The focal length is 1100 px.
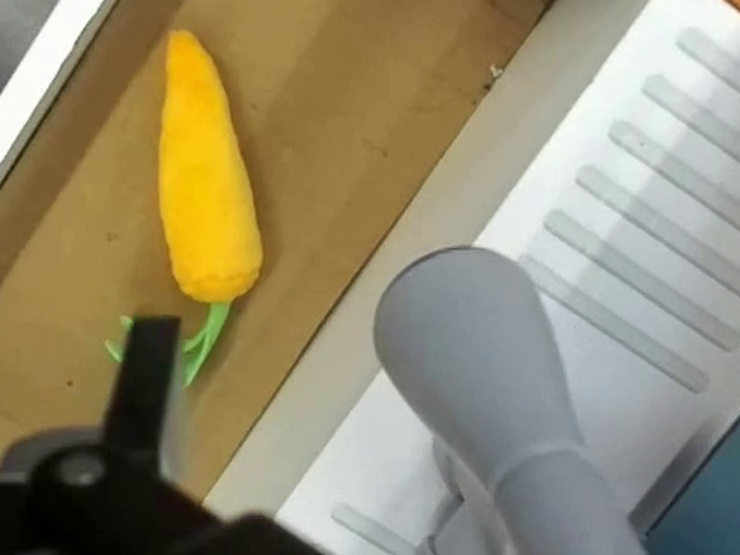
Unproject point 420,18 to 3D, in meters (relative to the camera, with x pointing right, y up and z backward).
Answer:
(0.020, 0.106, -0.451)

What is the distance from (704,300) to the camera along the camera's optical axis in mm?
392

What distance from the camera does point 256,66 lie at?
441 millimetres

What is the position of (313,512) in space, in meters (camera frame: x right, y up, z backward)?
(-0.020, -0.083, -0.395)

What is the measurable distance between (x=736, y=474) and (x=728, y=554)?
2.4cm

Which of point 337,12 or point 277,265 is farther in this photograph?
point 277,265

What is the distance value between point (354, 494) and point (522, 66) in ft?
0.600

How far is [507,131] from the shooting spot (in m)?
0.418

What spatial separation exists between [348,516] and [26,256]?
0.170 meters

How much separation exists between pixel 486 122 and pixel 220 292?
0.128 m

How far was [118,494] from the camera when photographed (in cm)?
10.7

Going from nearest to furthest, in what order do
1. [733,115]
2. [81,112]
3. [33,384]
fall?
[733,115]
[81,112]
[33,384]

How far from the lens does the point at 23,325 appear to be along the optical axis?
454mm

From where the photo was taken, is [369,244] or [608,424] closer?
[608,424]

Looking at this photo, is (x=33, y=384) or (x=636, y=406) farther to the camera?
(x=33, y=384)

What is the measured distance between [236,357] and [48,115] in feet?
0.429

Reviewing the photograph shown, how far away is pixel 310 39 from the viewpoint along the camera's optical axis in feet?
1.451

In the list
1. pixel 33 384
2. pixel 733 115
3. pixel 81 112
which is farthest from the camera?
pixel 33 384

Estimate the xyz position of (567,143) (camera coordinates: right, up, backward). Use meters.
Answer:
(0.066, 0.045, -0.372)

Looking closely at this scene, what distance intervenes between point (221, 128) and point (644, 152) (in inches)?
6.19

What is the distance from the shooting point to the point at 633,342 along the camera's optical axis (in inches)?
15.43

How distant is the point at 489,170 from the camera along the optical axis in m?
0.410

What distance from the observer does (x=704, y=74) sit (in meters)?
0.370
